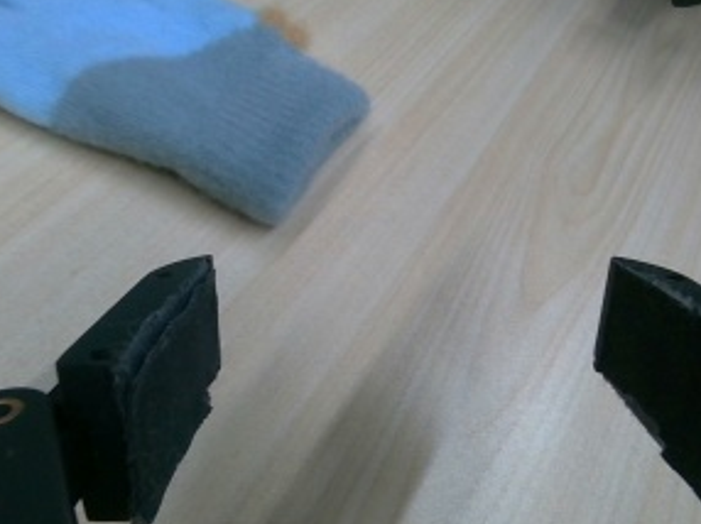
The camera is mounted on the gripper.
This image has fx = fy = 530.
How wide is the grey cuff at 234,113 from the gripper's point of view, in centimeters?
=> 6.1 centimeters
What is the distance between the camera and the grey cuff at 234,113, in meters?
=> 0.143 meters
